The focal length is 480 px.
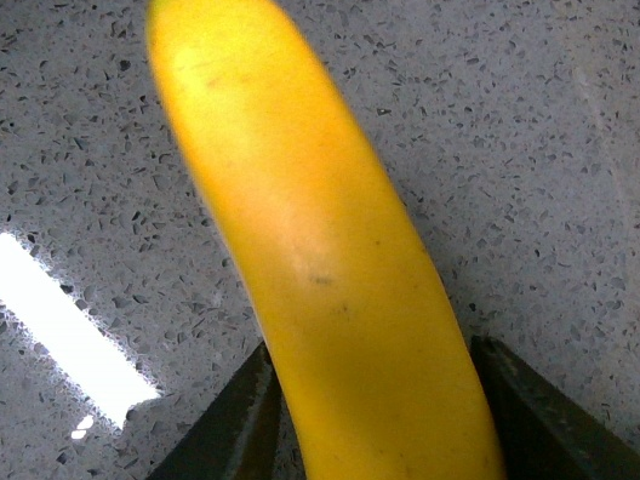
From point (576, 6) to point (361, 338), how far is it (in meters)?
0.13

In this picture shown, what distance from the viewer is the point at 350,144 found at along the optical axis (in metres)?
0.08

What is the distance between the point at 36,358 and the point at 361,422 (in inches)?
2.94

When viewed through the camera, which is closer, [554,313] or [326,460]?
[326,460]

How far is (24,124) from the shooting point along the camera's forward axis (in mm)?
112

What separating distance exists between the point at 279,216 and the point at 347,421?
0.03m

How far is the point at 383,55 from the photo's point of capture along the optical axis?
0.13m

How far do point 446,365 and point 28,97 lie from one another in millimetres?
110

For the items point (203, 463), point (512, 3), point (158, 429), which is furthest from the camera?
point (512, 3)

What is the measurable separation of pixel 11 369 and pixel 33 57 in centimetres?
7.2

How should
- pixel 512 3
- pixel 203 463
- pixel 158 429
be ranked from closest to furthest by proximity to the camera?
1. pixel 203 463
2. pixel 158 429
3. pixel 512 3

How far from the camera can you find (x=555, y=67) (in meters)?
0.14

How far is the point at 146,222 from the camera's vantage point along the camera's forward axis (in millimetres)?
113

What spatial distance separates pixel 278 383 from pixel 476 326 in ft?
0.18

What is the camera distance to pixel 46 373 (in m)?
0.10

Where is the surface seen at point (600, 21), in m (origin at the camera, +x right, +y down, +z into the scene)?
(0.084, -0.065, 0.142)

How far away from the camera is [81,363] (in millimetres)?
105

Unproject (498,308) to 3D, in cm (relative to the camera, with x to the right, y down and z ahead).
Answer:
(4.6, 1.7, 12.3)

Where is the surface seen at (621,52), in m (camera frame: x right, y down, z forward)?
(0.089, -0.055, 0.141)

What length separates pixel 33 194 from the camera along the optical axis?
11.0 centimetres

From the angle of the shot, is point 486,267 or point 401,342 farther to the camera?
point 486,267

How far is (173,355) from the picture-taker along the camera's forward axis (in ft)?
0.36
